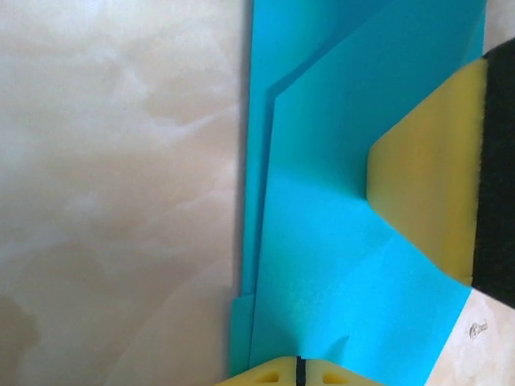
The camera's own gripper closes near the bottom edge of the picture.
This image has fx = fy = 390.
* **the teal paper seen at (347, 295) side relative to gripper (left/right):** right
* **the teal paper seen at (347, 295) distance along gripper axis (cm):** 1.6
